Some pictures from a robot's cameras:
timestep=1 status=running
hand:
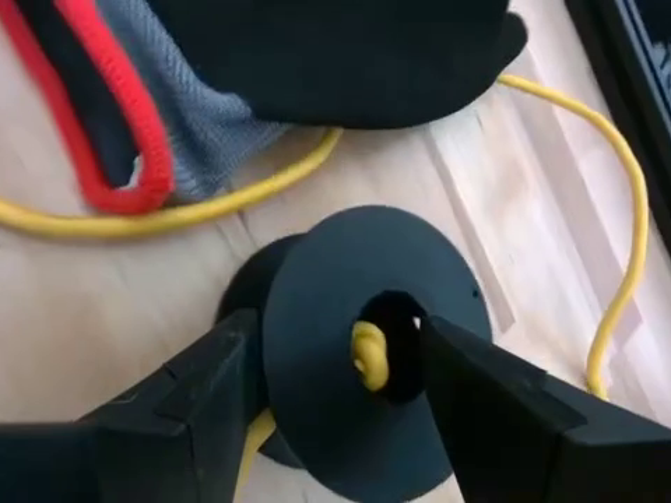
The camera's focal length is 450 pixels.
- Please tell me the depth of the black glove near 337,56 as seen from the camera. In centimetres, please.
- roughly 13.5 centimetres
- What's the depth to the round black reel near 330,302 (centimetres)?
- roughly 10.1 centimetres
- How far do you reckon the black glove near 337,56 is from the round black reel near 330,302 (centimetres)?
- roughly 7.8 centimetres
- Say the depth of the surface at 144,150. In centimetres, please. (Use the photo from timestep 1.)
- roughly 9.5 centimetres
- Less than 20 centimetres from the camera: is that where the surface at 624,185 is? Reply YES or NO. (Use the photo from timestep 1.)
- NO
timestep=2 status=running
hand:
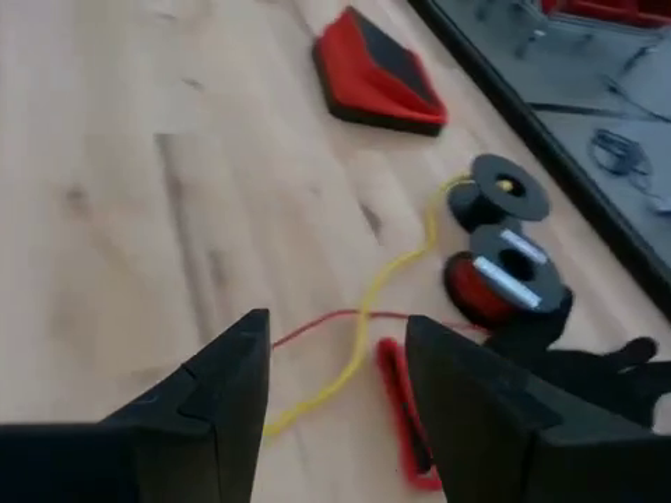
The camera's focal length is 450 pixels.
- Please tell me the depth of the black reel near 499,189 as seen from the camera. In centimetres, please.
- roughly 34.5 centimetres
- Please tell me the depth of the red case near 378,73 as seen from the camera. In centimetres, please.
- roughly 36.4 centimetres
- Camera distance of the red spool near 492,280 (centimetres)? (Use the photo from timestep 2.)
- roughly 27.9 centimetres
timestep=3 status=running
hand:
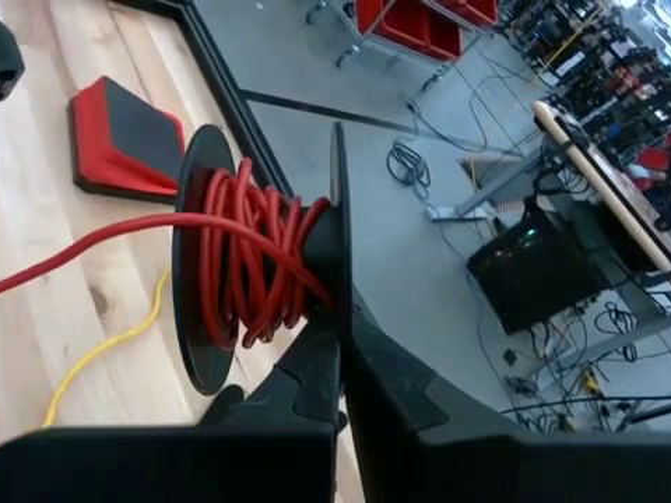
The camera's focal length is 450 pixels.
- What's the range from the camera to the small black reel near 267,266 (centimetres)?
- roughly 11.4 centimetres
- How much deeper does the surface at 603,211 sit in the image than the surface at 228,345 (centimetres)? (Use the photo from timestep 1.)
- roughly 15.9 centimetres
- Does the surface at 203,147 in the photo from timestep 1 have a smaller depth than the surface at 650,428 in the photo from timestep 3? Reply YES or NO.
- YES
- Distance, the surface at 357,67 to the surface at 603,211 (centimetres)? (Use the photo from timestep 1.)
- roughly 16.9 centimetres
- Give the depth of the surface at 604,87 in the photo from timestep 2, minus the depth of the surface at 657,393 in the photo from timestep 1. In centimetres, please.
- 274.4 centimetres
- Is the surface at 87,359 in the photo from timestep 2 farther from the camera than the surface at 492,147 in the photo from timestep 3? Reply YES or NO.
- NO
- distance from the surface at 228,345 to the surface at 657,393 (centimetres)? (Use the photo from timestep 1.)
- roughly 24.5 centimetres
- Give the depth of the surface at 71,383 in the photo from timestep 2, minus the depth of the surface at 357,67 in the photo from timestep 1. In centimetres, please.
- 5.0 centimetres
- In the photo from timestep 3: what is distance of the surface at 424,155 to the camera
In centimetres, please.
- roughly 306.9 centimetres
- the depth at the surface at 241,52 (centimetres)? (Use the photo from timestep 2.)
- roughly 39.3 centimetres
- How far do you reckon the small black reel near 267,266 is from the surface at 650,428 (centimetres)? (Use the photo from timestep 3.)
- roughly 297.6 centimetres
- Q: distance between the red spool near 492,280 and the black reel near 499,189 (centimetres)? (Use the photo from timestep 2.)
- roughly 9.5 centimetres
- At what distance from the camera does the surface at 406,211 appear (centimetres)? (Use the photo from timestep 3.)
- roughly 248.1 centimetres
